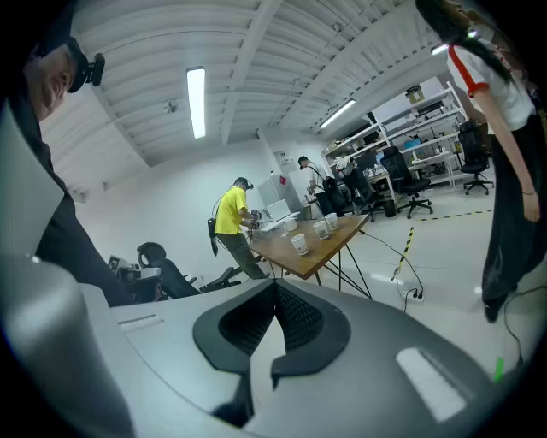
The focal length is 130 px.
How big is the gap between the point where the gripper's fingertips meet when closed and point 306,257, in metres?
0.53

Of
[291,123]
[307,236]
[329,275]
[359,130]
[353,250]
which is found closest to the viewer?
[307,236]

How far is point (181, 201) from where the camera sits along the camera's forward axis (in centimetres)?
216.4

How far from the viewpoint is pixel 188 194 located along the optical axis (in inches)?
87.75

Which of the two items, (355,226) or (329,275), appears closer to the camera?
(355,226)

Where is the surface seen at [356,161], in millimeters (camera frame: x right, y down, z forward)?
(1982, -1290, 2707)

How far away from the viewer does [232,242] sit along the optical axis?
162.7 centimetres

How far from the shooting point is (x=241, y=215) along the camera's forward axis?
155.1 centimetres

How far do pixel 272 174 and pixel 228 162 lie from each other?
40.58 inches

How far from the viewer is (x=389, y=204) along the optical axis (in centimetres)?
181.7

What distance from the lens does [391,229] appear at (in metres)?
1.54

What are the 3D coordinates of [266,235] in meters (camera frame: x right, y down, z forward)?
(-0.099, 0.233, 1.389)

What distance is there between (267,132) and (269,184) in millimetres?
1578

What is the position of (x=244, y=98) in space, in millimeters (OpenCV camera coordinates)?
(-546, -2018, 1776)

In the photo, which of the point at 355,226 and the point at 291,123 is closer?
the point at 355,226

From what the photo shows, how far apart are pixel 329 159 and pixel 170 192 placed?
14.432 feet

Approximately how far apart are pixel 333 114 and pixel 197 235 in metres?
4.13

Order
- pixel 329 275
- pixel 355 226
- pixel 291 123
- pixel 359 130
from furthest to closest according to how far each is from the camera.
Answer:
pixel 359 130 > pixel 291 123 > pixel 329 275 > pixel 355 226

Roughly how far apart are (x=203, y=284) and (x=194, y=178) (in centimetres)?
212.1

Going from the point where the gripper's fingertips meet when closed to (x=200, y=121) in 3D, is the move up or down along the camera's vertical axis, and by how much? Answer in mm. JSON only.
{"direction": "up", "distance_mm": 1335}

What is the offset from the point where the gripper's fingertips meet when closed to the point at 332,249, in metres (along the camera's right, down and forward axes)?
(0.268, 0.108, 0.448)

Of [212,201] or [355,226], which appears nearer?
[355,226]

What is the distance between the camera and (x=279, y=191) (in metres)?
2.40

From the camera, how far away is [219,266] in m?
2.35

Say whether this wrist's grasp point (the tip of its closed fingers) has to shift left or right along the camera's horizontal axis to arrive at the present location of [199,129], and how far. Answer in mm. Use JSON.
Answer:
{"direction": "left", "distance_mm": 1115}

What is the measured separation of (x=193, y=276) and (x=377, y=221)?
3611mm

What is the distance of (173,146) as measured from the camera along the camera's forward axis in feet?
6.58
